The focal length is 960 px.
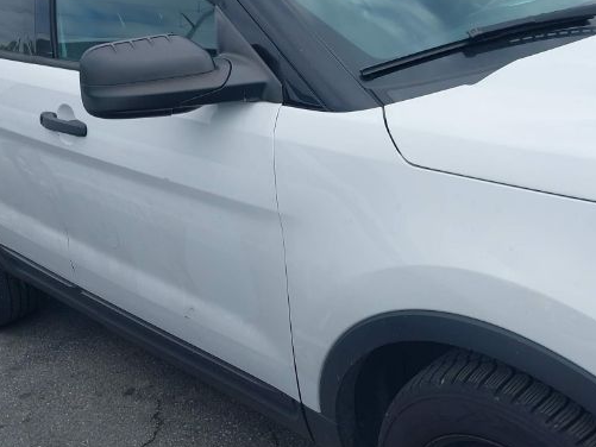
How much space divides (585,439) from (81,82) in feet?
4.35

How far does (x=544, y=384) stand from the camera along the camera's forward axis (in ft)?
5.84

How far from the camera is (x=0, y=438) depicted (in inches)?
142

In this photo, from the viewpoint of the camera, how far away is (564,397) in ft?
5.76

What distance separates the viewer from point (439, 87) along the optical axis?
6.84 ft

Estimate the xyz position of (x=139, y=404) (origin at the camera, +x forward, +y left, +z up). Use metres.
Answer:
(3.65, 0.59, -0.68)

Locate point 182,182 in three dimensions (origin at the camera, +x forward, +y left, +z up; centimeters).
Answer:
(250, 30, 11)

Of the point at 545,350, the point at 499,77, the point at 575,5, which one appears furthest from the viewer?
the point at 575,5

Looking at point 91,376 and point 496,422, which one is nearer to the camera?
point 496,422

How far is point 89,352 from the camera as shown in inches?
164

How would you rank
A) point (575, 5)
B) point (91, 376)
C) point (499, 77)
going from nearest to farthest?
point (499, 77) → point (575, 5) → point (91, 376)

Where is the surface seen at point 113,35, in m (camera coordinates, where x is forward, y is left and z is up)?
(2.90, 0.55, 0.57)

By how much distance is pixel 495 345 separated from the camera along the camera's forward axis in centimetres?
179

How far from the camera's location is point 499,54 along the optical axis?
7.22ft

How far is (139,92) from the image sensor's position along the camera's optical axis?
213 cm

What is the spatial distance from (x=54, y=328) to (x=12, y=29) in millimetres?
1578

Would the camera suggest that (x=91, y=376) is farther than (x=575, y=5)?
Yes

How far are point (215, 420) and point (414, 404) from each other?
156cm

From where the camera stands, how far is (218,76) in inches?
86.5

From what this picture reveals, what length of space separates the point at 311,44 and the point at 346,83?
15 centimetres

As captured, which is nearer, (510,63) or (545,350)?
(545,350)

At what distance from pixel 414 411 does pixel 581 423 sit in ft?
1.30

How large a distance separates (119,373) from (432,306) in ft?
7.59
